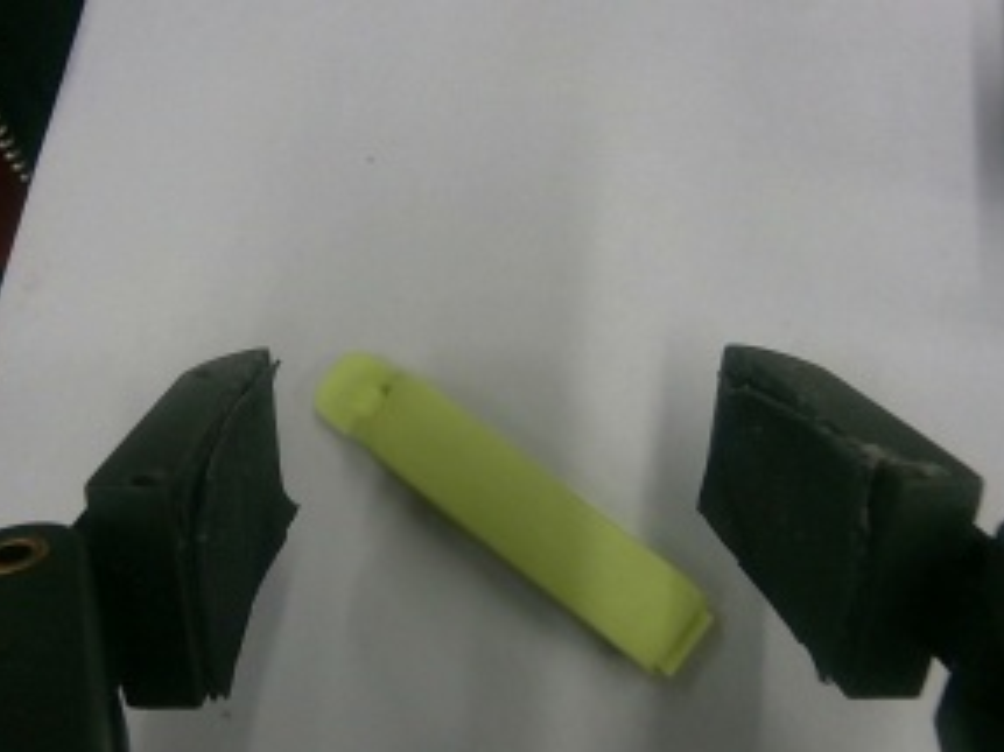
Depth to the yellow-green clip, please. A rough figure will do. 0.10 meters
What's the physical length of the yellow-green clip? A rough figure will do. 0.07 meters
